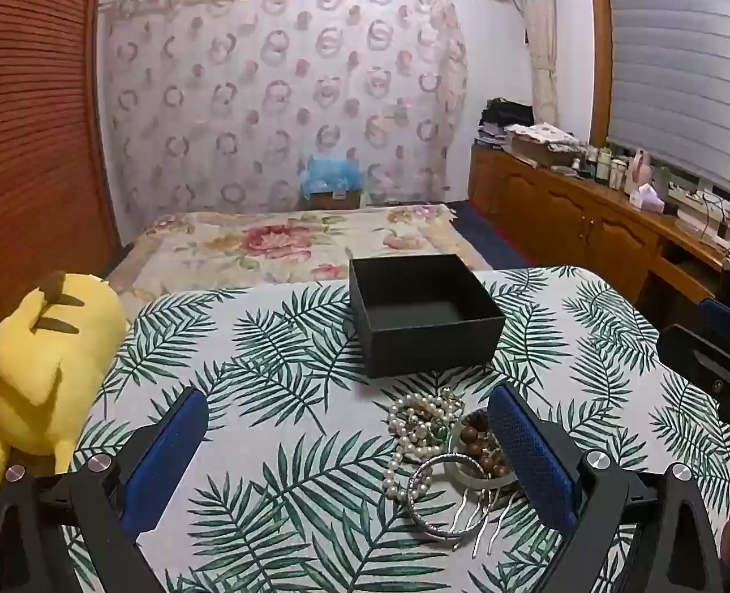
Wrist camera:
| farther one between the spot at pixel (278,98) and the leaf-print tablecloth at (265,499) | the spot at pixel (278,98) |
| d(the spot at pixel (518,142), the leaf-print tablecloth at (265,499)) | 2.1m |
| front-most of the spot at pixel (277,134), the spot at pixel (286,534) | the spot at pixel (286,534) |
